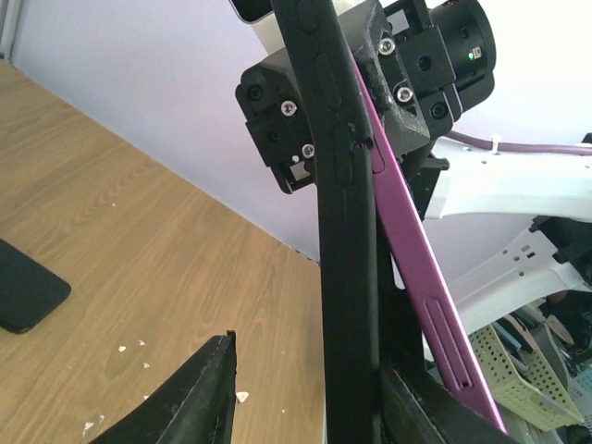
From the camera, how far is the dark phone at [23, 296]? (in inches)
Roughly 14.1 inches.
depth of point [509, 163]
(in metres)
Maybe 0.298 metres.
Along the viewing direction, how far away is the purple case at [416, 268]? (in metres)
That's 0.075 metres.
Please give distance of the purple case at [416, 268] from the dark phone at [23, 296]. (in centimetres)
Around 41.3 centimetres.
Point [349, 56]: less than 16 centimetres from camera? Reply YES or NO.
YES
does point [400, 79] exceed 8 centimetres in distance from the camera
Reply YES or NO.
YES
